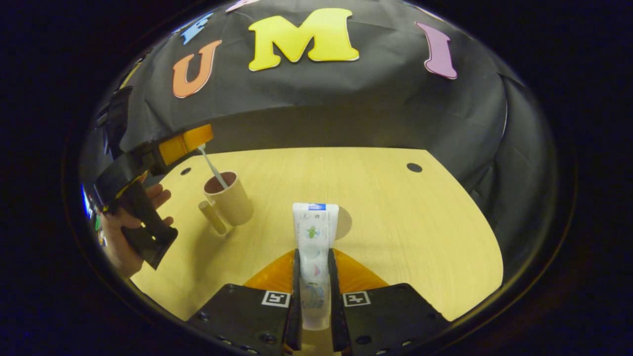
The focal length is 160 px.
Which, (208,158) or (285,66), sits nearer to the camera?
(285,66)

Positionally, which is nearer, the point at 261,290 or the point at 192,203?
the point at 261,290

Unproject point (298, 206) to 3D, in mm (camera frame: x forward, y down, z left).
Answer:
(141, 25, 18)

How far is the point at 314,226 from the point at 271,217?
18.4 cm

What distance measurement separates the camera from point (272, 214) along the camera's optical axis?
304mm

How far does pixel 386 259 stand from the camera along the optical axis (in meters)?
0.21

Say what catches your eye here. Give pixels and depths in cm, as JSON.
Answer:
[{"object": "desk", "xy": [395, 222], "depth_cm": 27.0}, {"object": "round coaster", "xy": [341, 222], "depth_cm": 28.2}, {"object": "toothpaste", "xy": [314, 247], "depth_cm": 13.6}]

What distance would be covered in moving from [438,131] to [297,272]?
2.085 ft

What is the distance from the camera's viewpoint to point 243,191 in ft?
0.88

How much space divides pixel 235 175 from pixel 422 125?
58.3cm

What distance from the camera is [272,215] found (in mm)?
300

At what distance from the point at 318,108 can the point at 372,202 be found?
13.56 inches

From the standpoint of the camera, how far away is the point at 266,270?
0.10 m

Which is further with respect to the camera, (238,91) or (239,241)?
(238,91)

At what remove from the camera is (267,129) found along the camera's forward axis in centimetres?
48.9

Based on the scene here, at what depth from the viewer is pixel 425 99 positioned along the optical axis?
356 millimetres

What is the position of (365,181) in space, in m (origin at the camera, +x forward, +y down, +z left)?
(0.377, -0.004, -0.116)

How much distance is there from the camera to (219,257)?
21.5 centimetres
